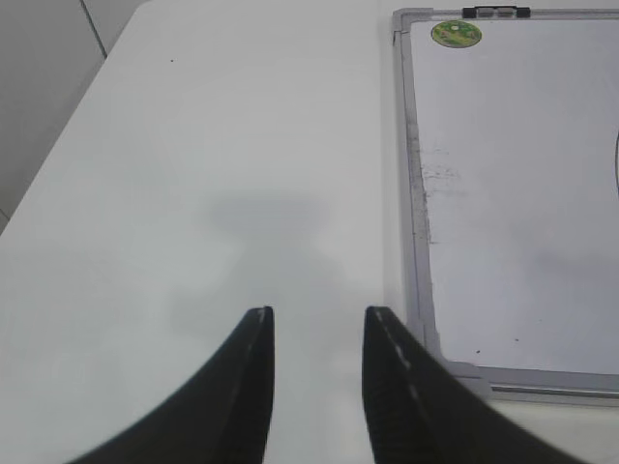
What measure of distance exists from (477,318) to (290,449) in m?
0.148

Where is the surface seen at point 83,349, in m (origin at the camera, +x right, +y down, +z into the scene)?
(-0.158, 0.094, 0.336)

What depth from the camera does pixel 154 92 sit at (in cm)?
52.5

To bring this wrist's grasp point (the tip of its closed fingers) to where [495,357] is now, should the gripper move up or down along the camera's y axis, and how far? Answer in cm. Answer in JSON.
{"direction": "down", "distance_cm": 5.5}

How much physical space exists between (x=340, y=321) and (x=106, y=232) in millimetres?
213

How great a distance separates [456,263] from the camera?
35.3 cm

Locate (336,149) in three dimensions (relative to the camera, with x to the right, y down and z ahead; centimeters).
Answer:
(2.5, -6.3, 45.0)

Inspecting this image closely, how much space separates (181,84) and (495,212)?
1.171 feet

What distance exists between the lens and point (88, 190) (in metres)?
0.436

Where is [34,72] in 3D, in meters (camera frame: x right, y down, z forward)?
(-0.336, -0.175, 0.586)

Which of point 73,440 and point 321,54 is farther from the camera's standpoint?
point 321,54

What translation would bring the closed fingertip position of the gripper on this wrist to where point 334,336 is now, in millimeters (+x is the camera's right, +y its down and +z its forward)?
(14, 48, 210)

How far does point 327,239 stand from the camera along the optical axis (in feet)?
1.259

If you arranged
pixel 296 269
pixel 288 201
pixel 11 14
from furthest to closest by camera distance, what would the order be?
pixel 11 14 → pixel 288 201 → pixel 296 269

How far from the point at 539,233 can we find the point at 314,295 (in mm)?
178

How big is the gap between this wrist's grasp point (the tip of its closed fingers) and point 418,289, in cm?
23.4

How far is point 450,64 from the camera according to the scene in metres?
0.510

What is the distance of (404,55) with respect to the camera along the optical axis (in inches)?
20.67

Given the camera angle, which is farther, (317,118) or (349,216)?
(317,118)

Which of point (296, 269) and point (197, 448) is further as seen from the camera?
point (296, 269)

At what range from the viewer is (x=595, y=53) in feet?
1.657

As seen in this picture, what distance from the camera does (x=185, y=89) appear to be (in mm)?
525

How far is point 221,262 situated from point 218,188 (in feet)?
0.268

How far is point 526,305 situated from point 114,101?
448 mm

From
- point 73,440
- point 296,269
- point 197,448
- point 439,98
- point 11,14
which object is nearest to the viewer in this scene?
point 197,448

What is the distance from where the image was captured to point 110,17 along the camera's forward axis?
0.684 meters

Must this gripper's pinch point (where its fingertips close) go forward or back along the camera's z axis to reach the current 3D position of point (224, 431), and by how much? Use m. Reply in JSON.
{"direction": "back", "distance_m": 0.052}
